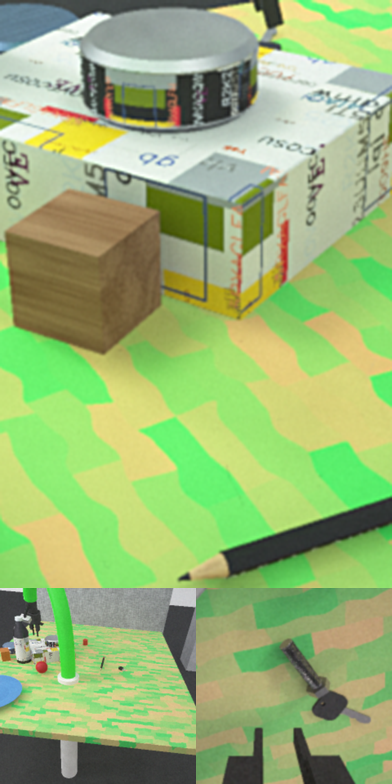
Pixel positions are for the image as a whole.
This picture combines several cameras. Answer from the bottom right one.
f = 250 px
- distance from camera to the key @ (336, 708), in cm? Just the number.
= 21.2
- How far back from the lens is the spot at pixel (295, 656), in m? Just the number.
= 0.166
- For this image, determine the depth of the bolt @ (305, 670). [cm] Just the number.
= 17.5
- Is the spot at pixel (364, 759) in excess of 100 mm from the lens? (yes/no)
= yes
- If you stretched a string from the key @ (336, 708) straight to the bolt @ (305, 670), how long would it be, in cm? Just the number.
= 5.4
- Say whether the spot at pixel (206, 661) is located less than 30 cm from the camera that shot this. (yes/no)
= yes
